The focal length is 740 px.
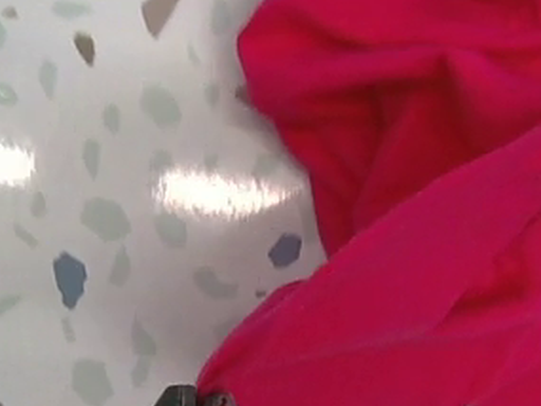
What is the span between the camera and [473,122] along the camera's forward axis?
30.4cm

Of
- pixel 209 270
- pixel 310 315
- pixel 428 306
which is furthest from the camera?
pixel 209 270

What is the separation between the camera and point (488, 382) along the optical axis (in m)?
0.306

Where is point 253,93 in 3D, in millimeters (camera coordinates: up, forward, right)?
(43, 300, -7)

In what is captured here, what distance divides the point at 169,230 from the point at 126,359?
0.181 ft

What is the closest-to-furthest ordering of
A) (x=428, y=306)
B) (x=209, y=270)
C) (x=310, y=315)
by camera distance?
(x=310, y=315)
(x=428, y=306)
(x=209, y=270)

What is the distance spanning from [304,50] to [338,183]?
5.4 cm

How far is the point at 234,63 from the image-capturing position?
0.311 m

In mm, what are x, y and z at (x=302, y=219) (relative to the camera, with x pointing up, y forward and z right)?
(-7, 314, 13)

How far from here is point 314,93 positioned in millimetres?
298

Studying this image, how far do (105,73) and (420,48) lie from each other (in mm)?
124

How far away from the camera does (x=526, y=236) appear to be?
314 mm

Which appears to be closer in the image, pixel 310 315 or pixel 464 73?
pixel 310 315

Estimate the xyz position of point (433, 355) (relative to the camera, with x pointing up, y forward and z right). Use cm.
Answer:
(-6.3, 30.4, 6.7)

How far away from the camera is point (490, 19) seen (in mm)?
316

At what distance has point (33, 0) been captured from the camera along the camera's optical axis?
293mm

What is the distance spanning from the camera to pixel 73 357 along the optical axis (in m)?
0.287

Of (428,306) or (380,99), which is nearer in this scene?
(428,306)

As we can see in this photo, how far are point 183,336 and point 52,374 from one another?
54 mm

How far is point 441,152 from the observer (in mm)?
309

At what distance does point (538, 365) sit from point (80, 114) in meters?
0.218

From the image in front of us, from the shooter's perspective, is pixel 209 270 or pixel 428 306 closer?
pixel 428 306

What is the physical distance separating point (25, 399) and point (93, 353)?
0.105ft
